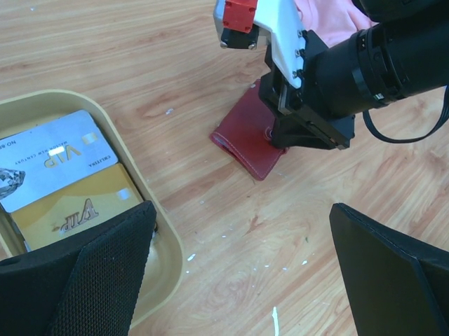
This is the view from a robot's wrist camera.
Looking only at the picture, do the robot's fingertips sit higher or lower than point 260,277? higher
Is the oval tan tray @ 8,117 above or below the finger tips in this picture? above
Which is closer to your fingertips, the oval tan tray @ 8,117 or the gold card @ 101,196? the gold card
